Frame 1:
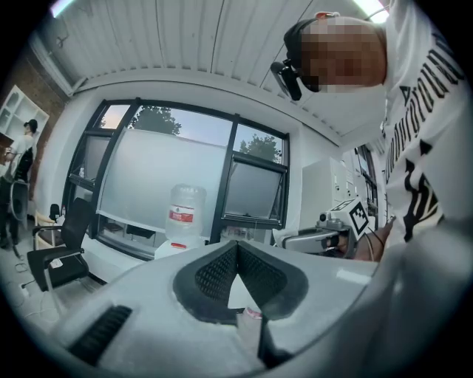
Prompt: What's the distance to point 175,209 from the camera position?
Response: It's about 0.690m away.

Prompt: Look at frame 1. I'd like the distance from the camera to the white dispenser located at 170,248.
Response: Around 0.672m.

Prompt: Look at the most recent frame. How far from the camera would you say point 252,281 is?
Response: 0.075m.

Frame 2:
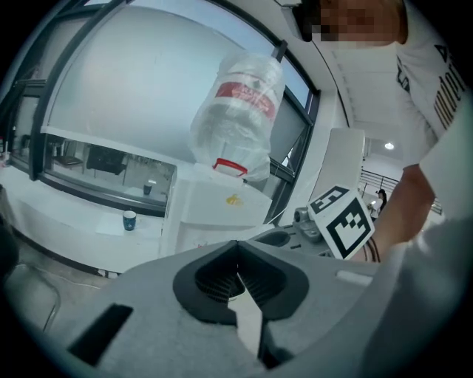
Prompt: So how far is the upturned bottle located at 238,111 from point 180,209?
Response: Straight line: 0.288m.

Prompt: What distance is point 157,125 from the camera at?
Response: 0.600m or so.

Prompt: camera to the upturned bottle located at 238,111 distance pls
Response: The upturned bottle located at 238,111 sits about 0.271m away.

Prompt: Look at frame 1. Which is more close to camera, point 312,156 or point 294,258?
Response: Point 294,258 is the nearer one.

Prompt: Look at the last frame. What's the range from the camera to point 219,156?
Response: 0.307m or so.

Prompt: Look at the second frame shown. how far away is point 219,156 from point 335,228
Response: Roughly 0.295m.

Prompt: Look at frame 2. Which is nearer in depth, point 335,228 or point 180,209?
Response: Point 335,228 is closer.

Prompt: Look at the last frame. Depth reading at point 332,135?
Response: Roughly 1.059m from the viewpoint.

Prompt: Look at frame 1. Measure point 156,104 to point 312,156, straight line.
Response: I get 2.537m.

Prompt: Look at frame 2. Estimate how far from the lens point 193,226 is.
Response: Estimated at 0.286m.

